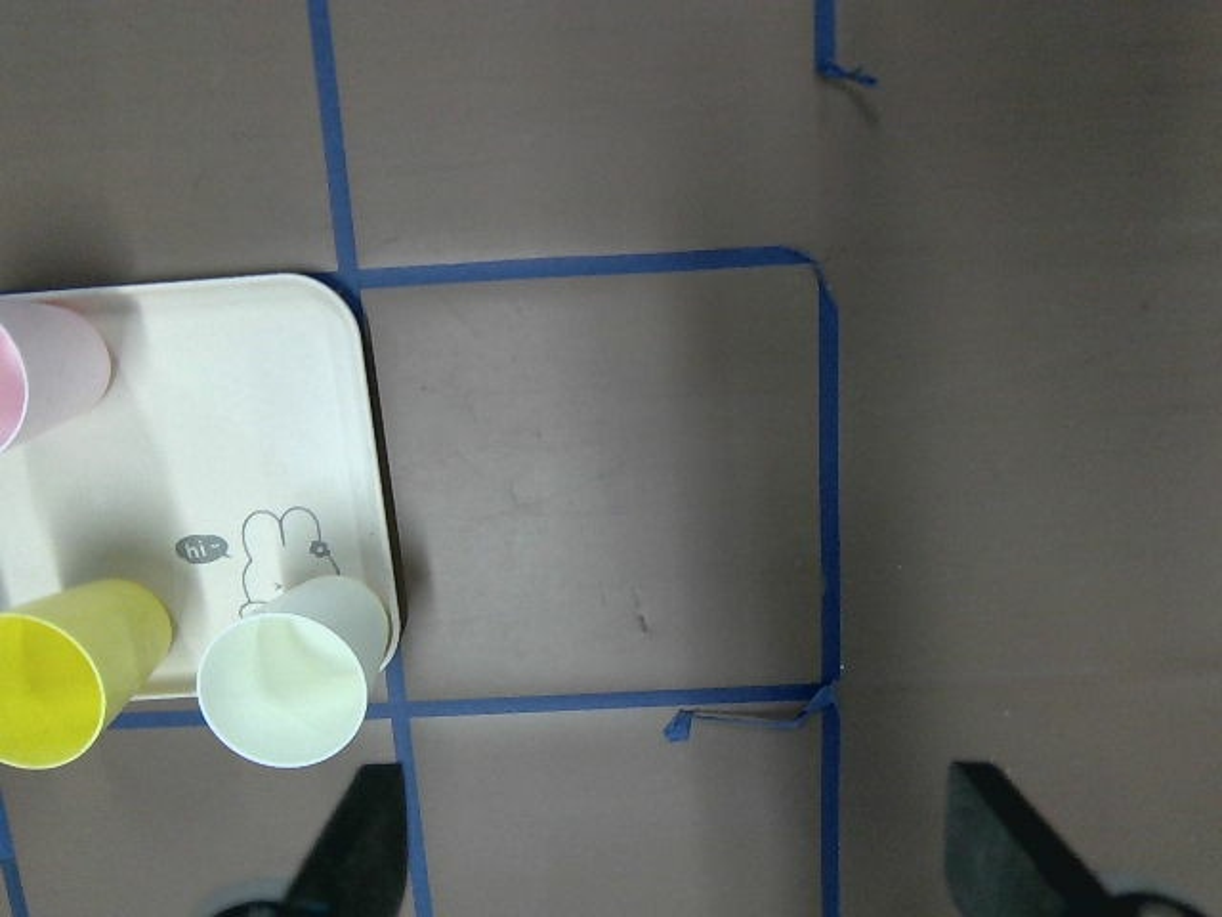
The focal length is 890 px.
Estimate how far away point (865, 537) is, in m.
0.472
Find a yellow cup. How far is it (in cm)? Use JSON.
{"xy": [83, 648], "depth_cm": 39.6}
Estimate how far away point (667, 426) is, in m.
0.460
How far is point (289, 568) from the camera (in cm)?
47.8
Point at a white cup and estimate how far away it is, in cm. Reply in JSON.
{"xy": [287, 673], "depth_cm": 47.4}
